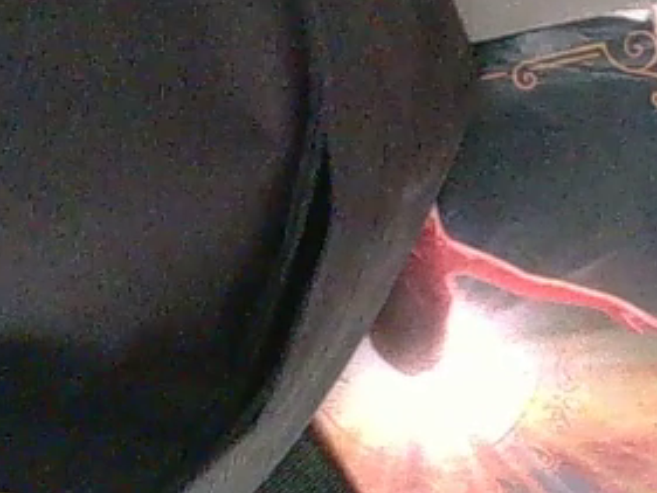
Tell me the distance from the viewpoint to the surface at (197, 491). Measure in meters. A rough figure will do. Roughly 0.16m
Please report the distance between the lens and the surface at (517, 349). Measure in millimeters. Roughly 215mm
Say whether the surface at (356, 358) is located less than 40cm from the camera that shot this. Yes
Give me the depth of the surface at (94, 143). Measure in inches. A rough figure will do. Roughly 8in
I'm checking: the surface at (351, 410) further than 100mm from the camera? Yes
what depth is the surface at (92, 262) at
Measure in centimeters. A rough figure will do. Roughly 21cm
